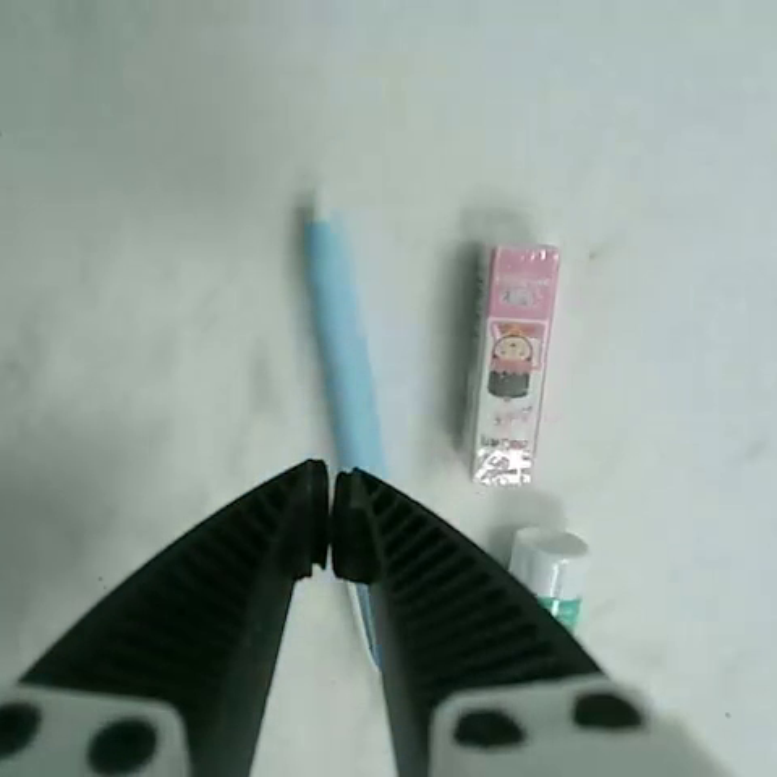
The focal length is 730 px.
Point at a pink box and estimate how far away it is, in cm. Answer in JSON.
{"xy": [520, 275], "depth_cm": 20.8}
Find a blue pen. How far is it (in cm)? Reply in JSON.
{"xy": [335, 306], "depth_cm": 21.1}
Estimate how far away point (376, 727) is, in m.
0.237
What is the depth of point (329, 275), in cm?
20.9
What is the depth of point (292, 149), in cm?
20.4
